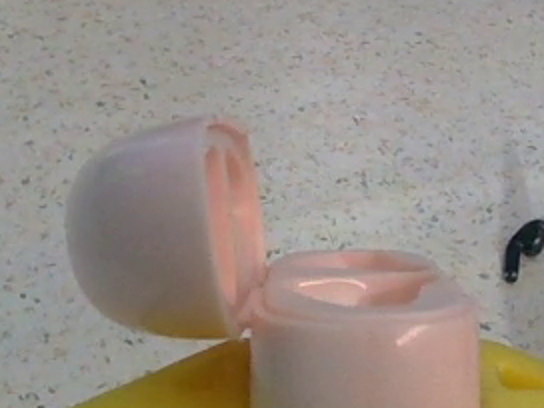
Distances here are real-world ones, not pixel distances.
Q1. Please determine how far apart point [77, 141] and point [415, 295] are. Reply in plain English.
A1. My estimate is 30 cm.

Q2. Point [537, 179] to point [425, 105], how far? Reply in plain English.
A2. 7 cm or so.

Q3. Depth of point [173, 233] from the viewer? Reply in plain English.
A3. 7 cm, roughly.

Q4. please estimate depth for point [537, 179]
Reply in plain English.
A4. I'd estimate 38 cm.

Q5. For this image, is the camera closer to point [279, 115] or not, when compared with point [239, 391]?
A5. Nope.

